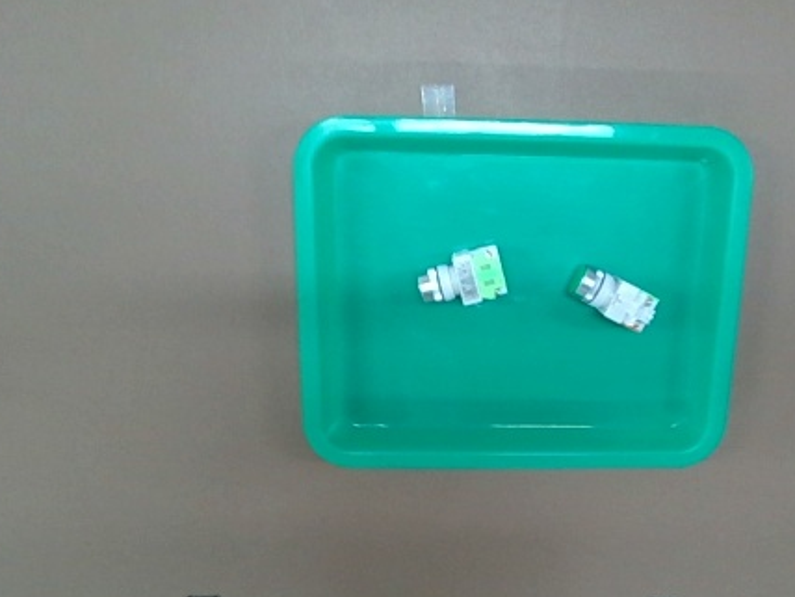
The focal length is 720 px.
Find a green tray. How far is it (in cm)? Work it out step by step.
Pixel: (329, 428)
Opposite edges: (298, 291), (742, 291)
Size in the image = 742 - 298 = 444 px
True size: about 33.2 cm
Distance from the camera = focal length * true size / size in the image = 720 * 33.2 / 444 = 53.8 cm
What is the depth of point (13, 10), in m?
0.494
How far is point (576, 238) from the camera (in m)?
0.557
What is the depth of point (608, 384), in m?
0.587
